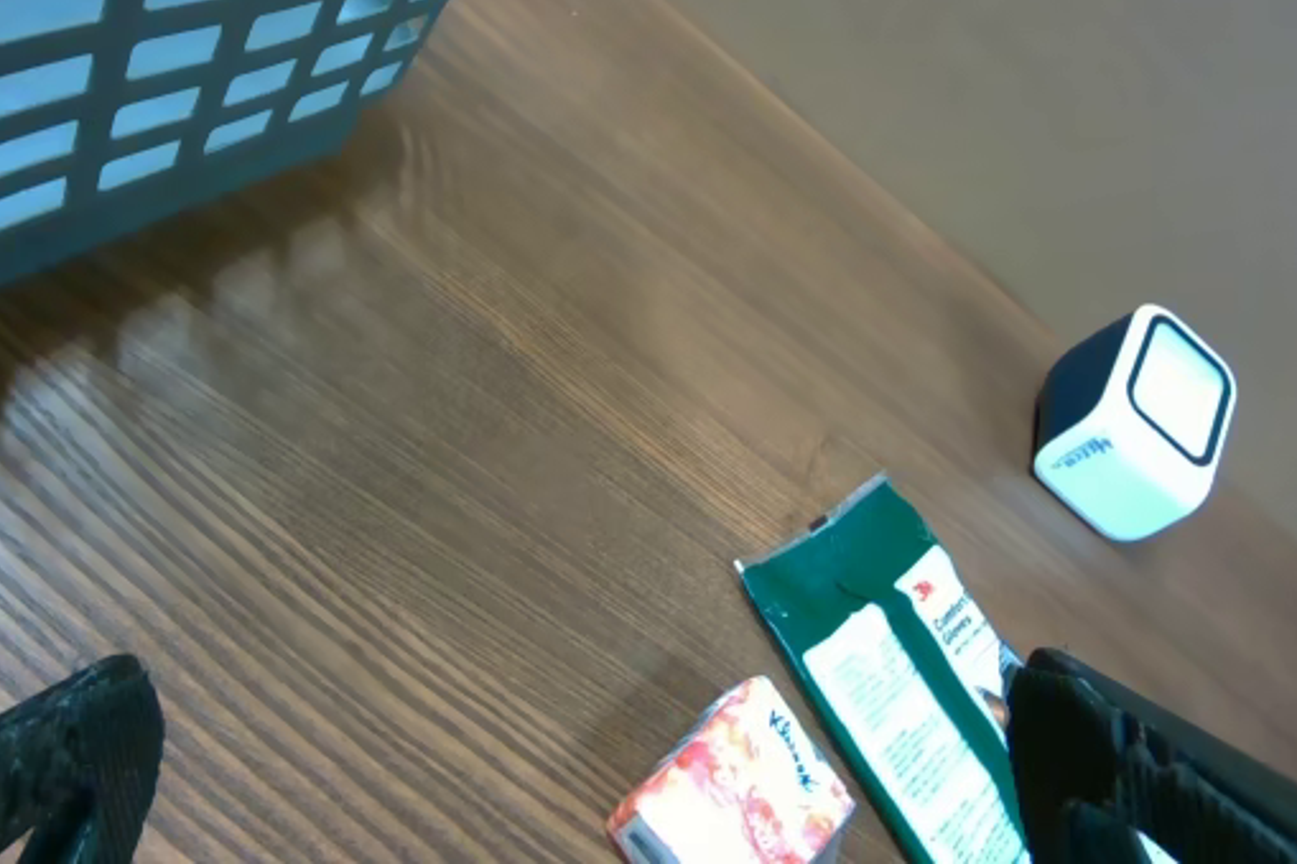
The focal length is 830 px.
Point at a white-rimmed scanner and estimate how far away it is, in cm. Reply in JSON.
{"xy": [1137, 401], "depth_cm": 48.5}
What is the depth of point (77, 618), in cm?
22.1
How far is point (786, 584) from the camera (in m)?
0.347
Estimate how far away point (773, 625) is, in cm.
33.4
